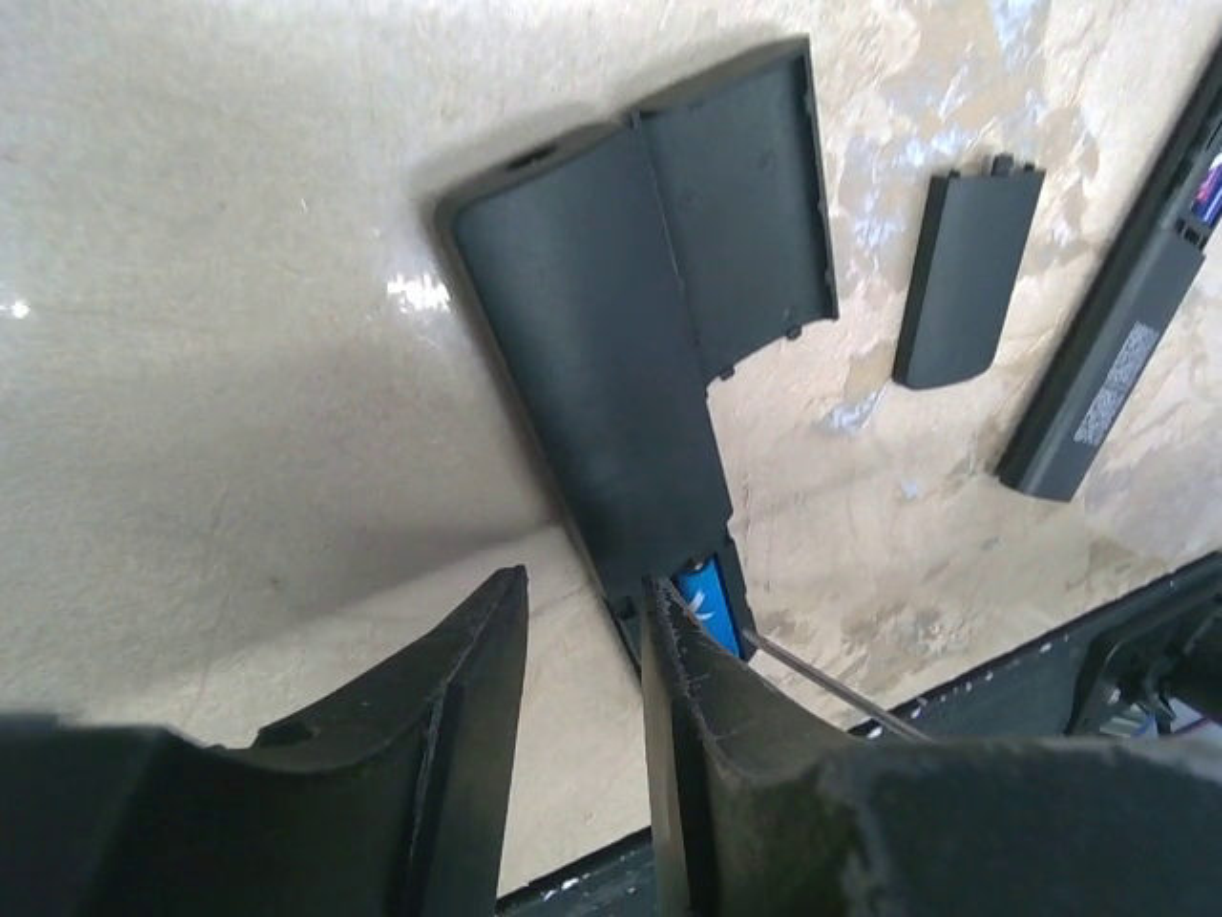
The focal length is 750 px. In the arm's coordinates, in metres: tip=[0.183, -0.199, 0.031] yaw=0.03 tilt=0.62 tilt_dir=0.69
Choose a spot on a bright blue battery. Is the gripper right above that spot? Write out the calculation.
Bright blue battery: pixel (697, 583)
Spot straight below the gripper: (535, 534)
Offset right in the image ≈ 0.036 m
Offset up in the image ≈ -0.019 m
Image right, in the arm's axes = (cos(yaw), sin(yaw)) = (cos(0.03), sin(0.03)) = (1.000, 0.030)
Image up, in the arm's axes = (-sin(yaw), cos(yaw)) = (-0.030, 1.000)
Move = offset right * image right + offset up * image up = 0.036 * (1.000, 0.030) + (-0.019) * (-0.030, 1.000) = (0.037, -0.018) m
New position = tip + move = (0.183, -0.199) + (0.037, -0.018) = (0.220, -0.217) m
Distance to move = sqrt(0.037^2 + (-0.018)^2) = 0.041 m
Lined up (within 0.02 m)? 0.041 >= 0.02, so no
